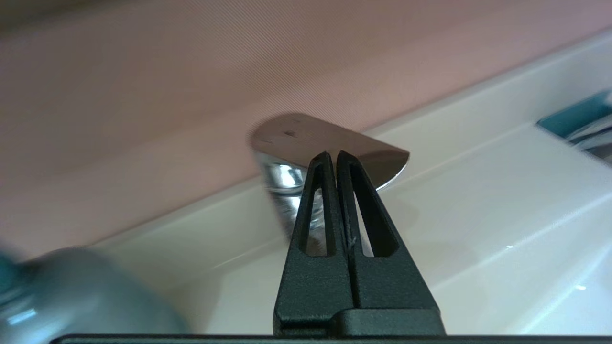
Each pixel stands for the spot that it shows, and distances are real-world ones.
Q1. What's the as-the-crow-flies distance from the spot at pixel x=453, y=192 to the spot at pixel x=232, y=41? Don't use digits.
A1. Twenty-six centimetres

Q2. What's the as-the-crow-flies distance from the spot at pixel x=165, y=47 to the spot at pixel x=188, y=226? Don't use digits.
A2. Sixteen centimetres

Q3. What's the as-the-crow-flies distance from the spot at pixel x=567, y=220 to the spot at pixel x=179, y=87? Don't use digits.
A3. Thirty-six centimetres

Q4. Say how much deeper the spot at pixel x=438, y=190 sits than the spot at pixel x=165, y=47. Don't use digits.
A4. Thirteen centimetres

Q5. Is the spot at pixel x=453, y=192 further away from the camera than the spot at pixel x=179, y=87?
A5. Yes

